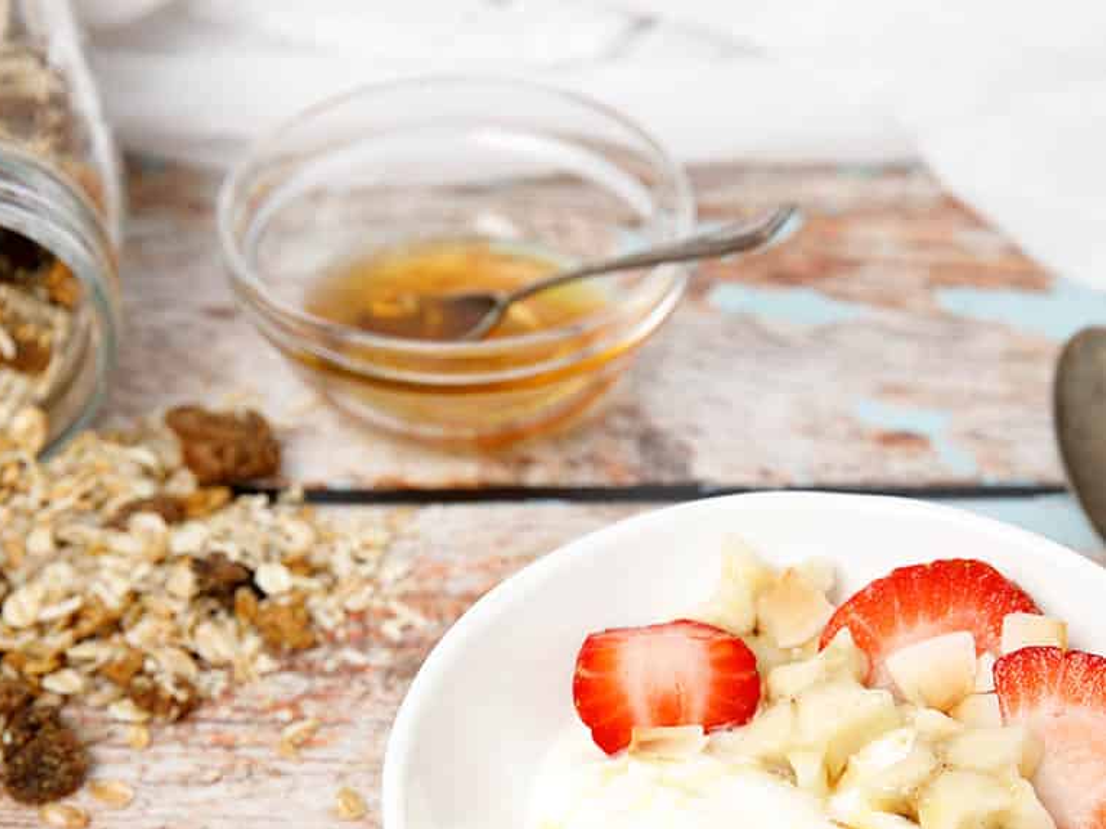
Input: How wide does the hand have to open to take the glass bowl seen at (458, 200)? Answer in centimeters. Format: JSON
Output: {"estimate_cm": 9.1}
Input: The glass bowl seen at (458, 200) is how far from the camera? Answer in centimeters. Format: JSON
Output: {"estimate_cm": 55.6}
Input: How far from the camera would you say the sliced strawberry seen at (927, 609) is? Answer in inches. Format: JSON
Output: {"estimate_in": 16.0}
